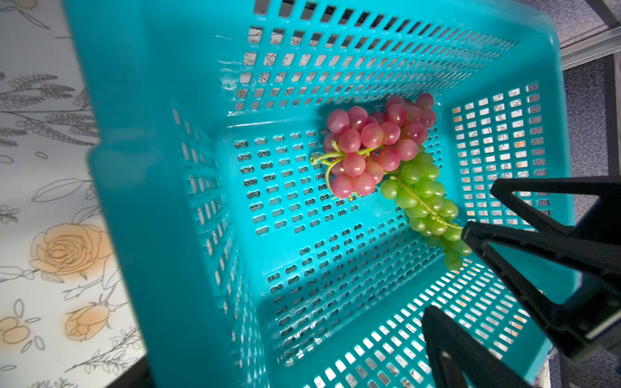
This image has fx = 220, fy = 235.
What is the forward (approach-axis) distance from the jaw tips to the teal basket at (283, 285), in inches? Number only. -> 2.5
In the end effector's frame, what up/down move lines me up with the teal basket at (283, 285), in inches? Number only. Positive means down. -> 2.1
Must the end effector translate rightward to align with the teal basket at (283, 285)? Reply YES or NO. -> NO.
